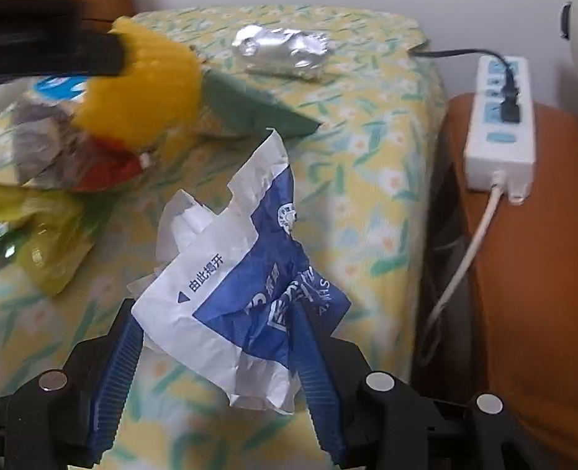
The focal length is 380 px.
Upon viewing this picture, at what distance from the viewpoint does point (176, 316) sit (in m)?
0.101

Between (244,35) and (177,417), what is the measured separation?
0.267m

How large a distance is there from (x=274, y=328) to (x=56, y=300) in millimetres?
124

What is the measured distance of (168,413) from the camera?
136 millimetres

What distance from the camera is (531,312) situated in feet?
0.679

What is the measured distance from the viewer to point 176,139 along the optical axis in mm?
247

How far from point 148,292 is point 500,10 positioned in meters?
0.516

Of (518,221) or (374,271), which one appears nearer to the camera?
(374,271)

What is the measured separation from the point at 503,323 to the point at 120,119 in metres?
0.254

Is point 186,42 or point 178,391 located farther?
point 186,42

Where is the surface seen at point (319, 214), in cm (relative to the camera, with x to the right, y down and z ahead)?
(1.6, -1.1, 20.2)

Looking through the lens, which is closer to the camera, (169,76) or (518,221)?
(169,76)

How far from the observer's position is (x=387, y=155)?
0.752 ft

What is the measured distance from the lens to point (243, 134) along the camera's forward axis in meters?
0.231

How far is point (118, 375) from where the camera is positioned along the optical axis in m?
0.082

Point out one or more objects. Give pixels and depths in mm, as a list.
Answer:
- blue-and-white wrapper [248, 301]: 111 mm

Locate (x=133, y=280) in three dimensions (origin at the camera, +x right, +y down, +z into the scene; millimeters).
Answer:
(-76, 23, 178)

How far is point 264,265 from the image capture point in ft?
0.394
